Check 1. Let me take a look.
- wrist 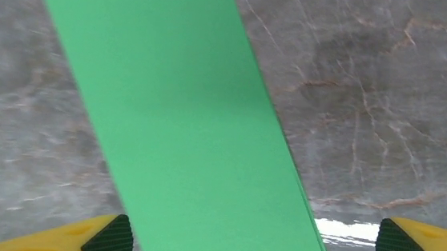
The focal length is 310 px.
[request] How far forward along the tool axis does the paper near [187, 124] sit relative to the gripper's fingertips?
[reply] Roughly 64 mm
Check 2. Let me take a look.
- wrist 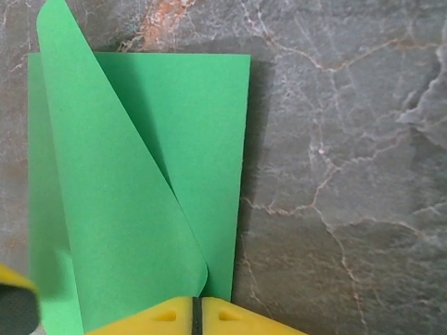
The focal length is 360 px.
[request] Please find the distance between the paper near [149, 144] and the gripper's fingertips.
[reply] Roughly 46 mm
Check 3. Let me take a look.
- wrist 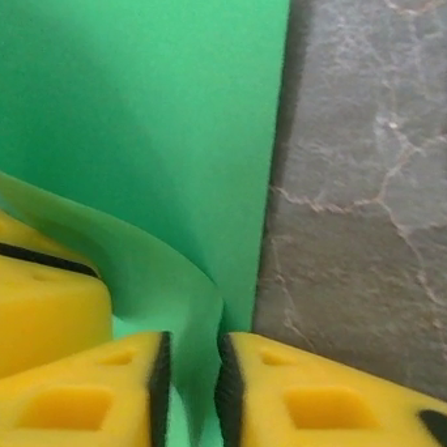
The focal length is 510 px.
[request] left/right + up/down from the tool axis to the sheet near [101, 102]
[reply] Left 18 mm and up 41 mm
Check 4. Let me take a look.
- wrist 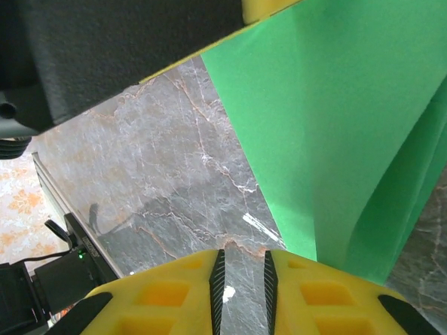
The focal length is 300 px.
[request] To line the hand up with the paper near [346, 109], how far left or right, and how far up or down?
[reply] Right 28 mm and up 47 mm
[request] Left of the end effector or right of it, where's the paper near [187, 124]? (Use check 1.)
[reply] Left
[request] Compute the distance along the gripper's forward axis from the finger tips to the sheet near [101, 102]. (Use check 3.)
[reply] Roughly 22 mm
